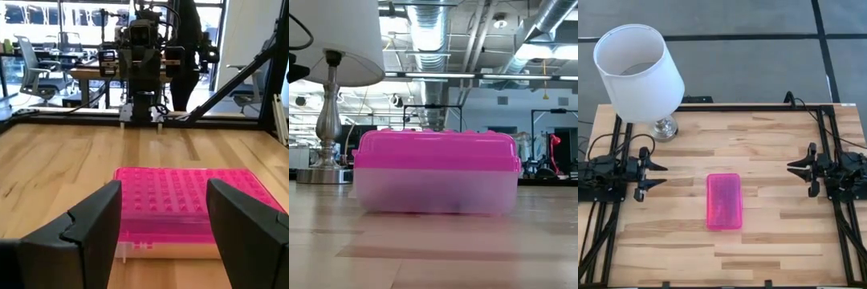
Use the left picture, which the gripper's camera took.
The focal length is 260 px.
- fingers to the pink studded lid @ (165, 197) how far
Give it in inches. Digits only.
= 8
